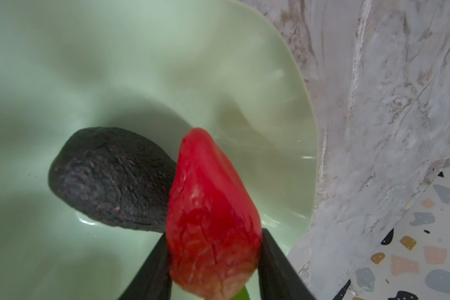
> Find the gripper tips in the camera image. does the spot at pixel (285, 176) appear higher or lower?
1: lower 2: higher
2
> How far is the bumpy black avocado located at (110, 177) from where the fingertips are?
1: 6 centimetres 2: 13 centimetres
1
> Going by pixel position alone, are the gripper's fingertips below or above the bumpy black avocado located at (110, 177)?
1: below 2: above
1
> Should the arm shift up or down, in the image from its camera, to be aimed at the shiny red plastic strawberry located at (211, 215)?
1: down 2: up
2
